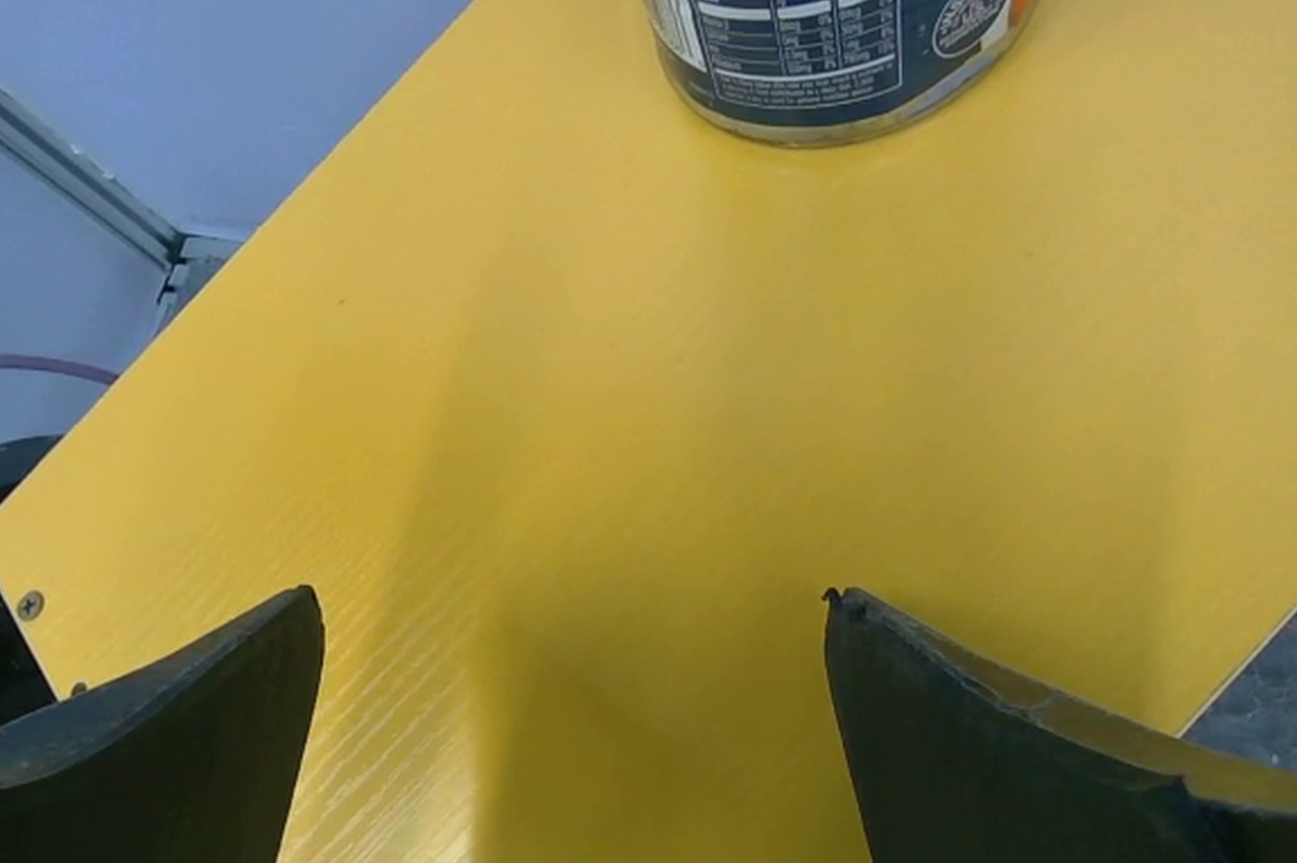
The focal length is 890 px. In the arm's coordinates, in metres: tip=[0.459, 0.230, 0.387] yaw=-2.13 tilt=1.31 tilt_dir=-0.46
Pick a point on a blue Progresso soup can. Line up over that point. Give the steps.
Blue Progresso soup can: at (789, 57)
Going straight down, the gripper lands at: (612, 651)
Gap right in the picture: about 0.047 m
Gap up in the picture: about 0.104 m
Picture right, in the arm's axes = (cos(yaw), sin(yaw)) = (cos(-2.13), sin(-2.13)) = (-0.531, -0.848)
Picture up, in the arm's axes = (-sin(yaw), cos(yaw)) = (0.848, -0.531)
Move = gap right * picture right + gap up * picture up = 0.047 * (-0.531, -0.848) + 0.104 * (0.848, -0.531) = (0.063, -0.095) m
Goal = tip + move = (0.459, 0.230) + (0.063, -0.095) = (0.522, 0.135) m
Distance to move = sqrt(0.063^2 + (-0.095)^2) = 0.114 m
Lined up already (within 0.02 m)? 0.114 >= 0.02, so no
